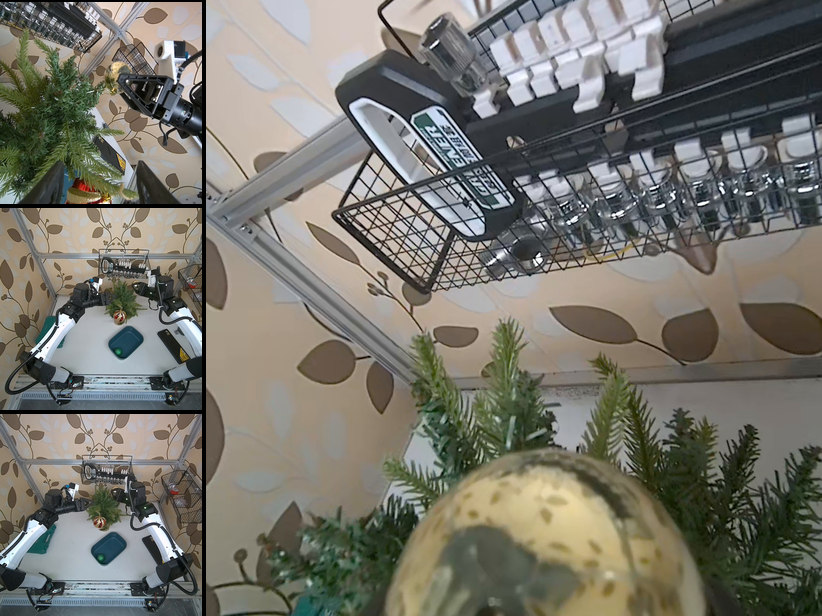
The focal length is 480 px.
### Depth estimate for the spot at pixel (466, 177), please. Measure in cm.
About 30.4 centimeters from the camera.

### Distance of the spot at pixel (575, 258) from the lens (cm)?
The spot at pixel (575, 258) sits about 29.6 centimeters away.

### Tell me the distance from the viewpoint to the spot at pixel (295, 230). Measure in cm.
72.0 centimeters from the camera.

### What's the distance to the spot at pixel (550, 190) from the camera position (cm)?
The depth is 28.4 centimeters.

